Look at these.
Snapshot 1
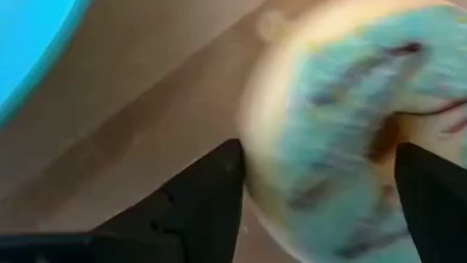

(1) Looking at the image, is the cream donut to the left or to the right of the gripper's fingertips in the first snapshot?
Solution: Right.
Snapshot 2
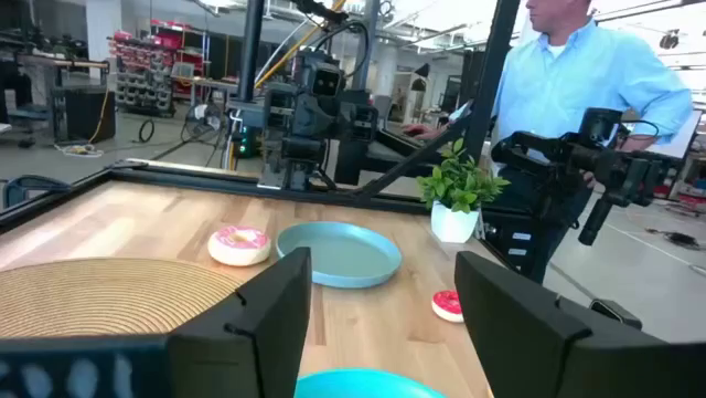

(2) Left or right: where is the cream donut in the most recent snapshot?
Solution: Left.
